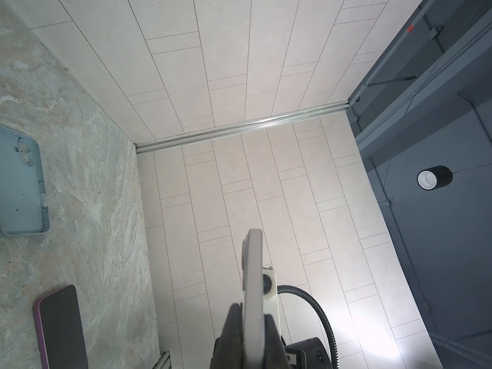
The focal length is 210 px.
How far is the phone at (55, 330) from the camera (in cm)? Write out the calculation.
Physical size ≈ 7.1 cm
Opposite edges: (37, 333), (81, 326)
Size in the image = √((81 - 37)² + (333 - 326)²) = 45 px
Distance from the camera = focal length · physical size / size in the image = 210 · 7.1 / 45 = 33.1 cm
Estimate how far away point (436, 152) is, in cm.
242.1
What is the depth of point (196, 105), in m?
0.740
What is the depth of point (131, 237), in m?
0.627
